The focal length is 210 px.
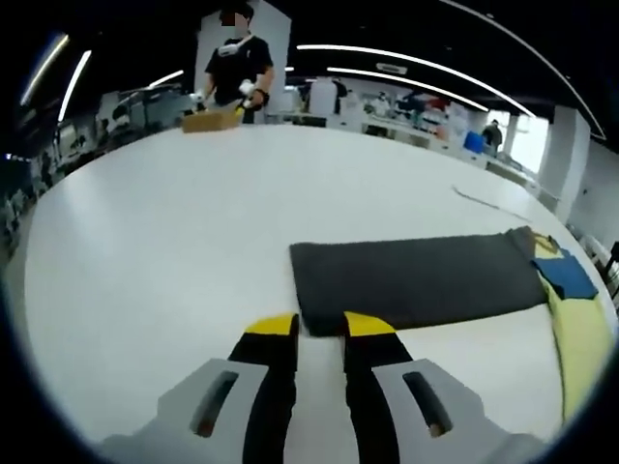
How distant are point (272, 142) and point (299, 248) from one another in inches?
19.81

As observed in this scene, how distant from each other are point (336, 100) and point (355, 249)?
2.35 m

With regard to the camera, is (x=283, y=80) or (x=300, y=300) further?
(x=283, y=80)

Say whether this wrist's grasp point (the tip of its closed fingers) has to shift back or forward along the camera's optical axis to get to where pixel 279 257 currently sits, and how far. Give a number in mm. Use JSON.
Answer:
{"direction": "forward", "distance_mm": 50}

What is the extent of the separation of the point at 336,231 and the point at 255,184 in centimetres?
16.2

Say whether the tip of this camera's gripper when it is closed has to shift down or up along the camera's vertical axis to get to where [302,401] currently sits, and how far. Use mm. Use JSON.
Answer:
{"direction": "down", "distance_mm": 42}

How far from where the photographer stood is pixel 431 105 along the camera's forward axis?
4614 millimetres

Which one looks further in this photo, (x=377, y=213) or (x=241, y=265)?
(x=377, y=213)

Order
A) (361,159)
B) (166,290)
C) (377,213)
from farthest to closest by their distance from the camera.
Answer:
(361,159) > (377,213) > (166,290)

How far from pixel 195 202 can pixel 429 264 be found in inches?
11.46

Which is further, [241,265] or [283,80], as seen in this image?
[283,80]

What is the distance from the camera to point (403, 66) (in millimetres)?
4160

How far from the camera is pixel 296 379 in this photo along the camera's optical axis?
0.09 metres

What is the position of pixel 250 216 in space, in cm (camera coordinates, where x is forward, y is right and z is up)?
(22.5, -7.8, 1.2)

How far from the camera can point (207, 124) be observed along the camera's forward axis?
2.548ft

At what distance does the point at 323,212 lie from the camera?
245 mm

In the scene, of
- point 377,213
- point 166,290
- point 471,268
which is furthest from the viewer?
point 377,213

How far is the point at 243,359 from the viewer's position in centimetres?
6.2

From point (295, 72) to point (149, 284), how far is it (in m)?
6.25

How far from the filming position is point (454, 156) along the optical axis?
1.85m

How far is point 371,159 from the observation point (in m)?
0.50

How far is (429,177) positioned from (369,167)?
158mm

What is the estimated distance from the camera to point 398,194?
1.036ft

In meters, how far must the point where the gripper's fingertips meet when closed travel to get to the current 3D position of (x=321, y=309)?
0.008

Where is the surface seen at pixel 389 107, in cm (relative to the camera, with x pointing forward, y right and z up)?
(506.6, 208.5, 350.4)

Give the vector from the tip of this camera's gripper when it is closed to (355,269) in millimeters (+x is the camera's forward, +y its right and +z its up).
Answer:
(44, 34, 15)

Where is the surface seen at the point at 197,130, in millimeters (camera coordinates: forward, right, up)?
(795, -587, 466)
